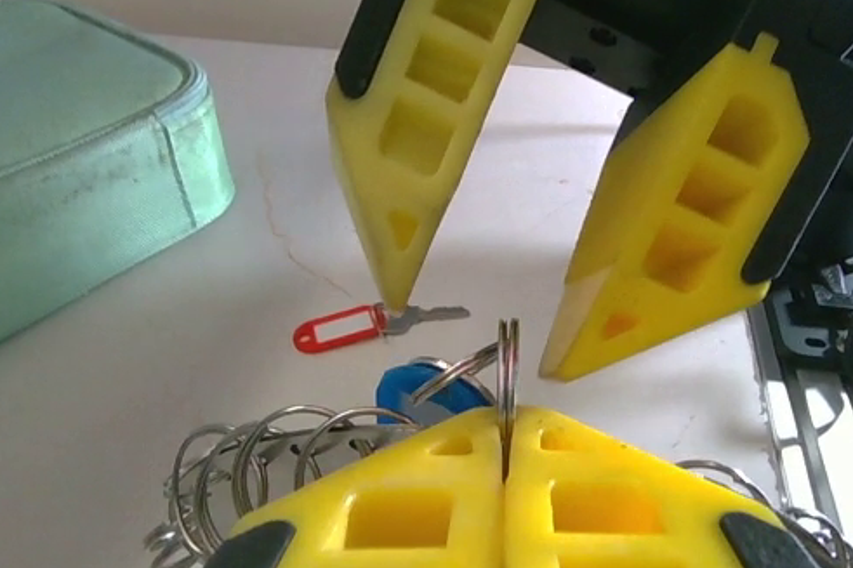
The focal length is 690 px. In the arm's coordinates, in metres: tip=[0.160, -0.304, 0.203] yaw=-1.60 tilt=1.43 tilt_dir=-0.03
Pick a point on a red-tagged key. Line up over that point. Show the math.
Red-tagged key: pixel (358, 323)
Going straight down, the gripper lands: below the picture
Error right in the picture ≈ -0.075 m
Error up in the picture ≈ 0.206 m
Picture right, in the arm's axes = (cos(yaw), sin(yaw)) = (cos(-1.60), sin(-1.60)) = (-0.029, -1.000)
Picture up, in the arm's axes = (-sin(yaw), cos(yaw)) = (1.000, -0.029)
Move = error right · picture right + error up · picture up = -0.075 · (-0.029, -1.000) + 0.206 · (1.000, -0.029) = (0.208, 0.069) m
Goal = tip + move = (0.160, -0.304) + (0.208, 0.069) = (0.368, -0.235) m
Distance to move = √(0.208² + 0.069²) = 0.219 m
Already lined up (within 0.02 m)? 0.219 ≥ 0.02, so no
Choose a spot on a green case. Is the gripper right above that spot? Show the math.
Green case: pixel (84, 153)
Going straight down, the gripper lands: below the picture
Error right in the picture ≈ -0.213 m
Error up in the picture ≈ 0.240 m
Picture right, in the arm's axes = (cos(yaw), sin(yaw)) = (cos(-1.60), sin(-1.60)) = (-0.029, -1.000)
Picture up, in the arm's axes = (-sin(yaw), cos(yaw)) = (1.000, -0.029)
Move = error right · picture right + error up · picture up = -0.213 · (-0.029, -1.000) + 0.240 · (1.000, -0.029) = (0.246, 0.206) m
Goal = tip + move = (0.160, -0.304) + (0.246, 0.206) = (0.406, -0.098) m
Distance to move = √(0.246² + 0.206²) = 0.321 m
Lined up (within 0.02 m)? 0.321 ≥ 0.02, so no
